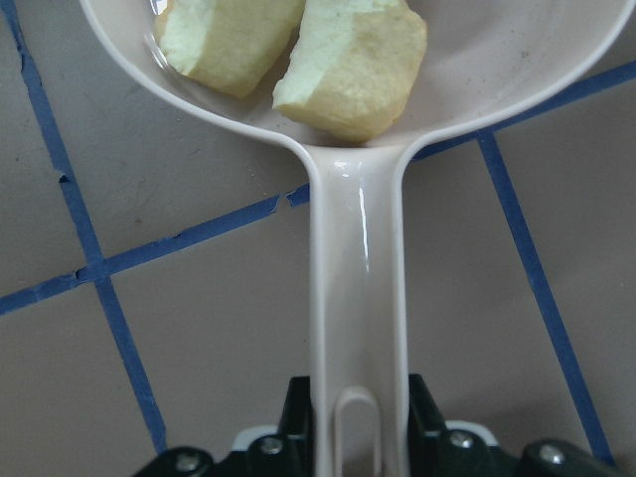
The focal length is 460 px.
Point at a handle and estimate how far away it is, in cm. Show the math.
Position in the image: (359, 317)
Edges: (311, 312), (405, 311)
Size in pixels = sqrt((405 - 311)^2 + (312 - 311)^2) = 94 px
Physical size ≈ 2.8 cm
Distance = focal length * physical size / size in pixels = 460 * 2.8 / 94 = 13.7 cm
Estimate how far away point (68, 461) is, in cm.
26.8
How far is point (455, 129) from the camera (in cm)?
16.6
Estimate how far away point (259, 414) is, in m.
0.267
